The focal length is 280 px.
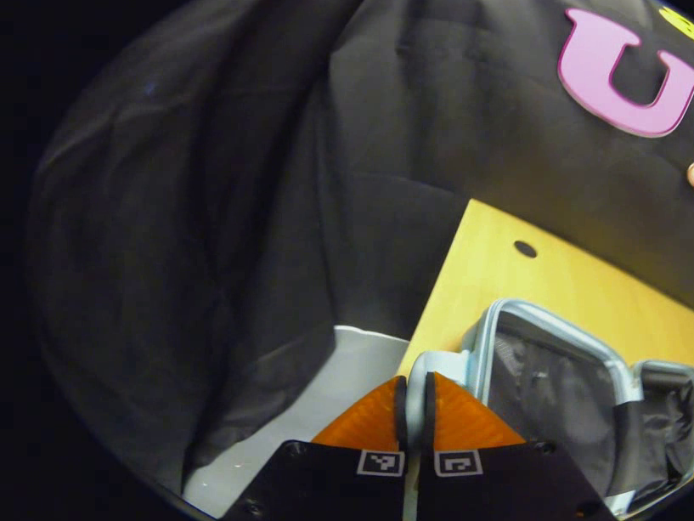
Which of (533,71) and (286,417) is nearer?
(533,71)

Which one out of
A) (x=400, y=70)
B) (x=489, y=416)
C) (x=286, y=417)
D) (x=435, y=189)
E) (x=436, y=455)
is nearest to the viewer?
(x=436, y=455)

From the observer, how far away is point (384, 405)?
4.07 inches

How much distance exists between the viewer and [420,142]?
404 mm

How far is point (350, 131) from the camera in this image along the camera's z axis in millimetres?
440

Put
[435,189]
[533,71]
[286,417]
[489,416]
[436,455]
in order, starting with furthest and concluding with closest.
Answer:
1. [286,417]
2. [435,189]
3. [533,71]
4. [489,416]
5. [436,455]

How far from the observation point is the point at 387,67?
1.093 feet

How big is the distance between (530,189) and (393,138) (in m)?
0.255

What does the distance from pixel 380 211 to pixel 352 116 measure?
21.9cm

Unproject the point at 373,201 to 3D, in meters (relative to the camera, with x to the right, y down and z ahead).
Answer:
(0.048, -0.133, 0.523)

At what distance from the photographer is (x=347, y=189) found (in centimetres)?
52.6

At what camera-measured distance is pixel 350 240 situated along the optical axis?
61.4 centimetres

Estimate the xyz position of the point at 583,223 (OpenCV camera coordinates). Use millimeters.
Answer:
(415, -80, 346)

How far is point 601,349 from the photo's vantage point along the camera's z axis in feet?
0.574

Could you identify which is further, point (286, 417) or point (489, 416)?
point (286, 417)

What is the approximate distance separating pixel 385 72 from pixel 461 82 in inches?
4.97

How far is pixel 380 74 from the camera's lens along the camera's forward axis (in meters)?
0.347

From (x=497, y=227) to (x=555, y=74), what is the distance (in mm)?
317

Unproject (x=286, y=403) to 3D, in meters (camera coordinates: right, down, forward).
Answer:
(-0.246, 0.553, 0.822)

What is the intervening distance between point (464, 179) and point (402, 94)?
0.199 meters

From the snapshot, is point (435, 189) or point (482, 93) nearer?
point (482, 93)

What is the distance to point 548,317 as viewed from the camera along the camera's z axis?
18.2cm

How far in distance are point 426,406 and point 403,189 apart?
448 mm
